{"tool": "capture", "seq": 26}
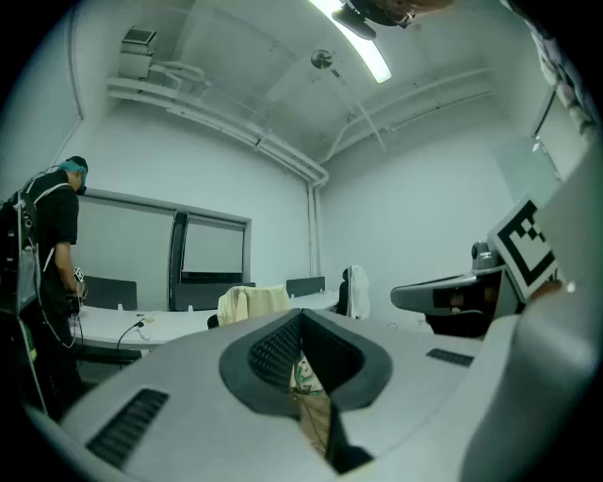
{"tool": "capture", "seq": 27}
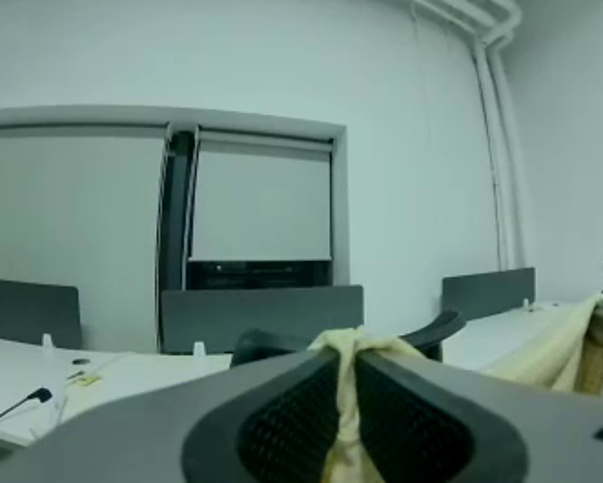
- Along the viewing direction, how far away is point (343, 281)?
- Approximately 1.29 meters.
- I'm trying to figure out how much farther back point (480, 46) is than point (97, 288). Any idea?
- Just about 0.34 meters.
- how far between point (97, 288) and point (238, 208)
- 0.74 meters or so.
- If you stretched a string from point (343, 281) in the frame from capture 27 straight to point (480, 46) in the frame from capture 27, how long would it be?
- 1.96 meters or so.
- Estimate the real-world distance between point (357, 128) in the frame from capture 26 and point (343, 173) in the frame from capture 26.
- I get 0.86 meters.
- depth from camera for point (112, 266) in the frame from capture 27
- That's 1.14 meters.
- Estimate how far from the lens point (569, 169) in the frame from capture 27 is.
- It's roughly 1.18 meters from the lens.
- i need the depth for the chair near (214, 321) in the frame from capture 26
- About 0.58 meters from the camera.
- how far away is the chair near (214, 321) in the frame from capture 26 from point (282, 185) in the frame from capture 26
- The distance is about 2.03 meters.
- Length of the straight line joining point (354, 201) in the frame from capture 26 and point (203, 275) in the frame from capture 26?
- ~2.39 meters
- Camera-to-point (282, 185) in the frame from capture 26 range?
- The camera is 2.17 meters from point (282, 185) in the frame from capture 26.
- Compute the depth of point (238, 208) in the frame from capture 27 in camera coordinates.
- That's 1.32 meters.
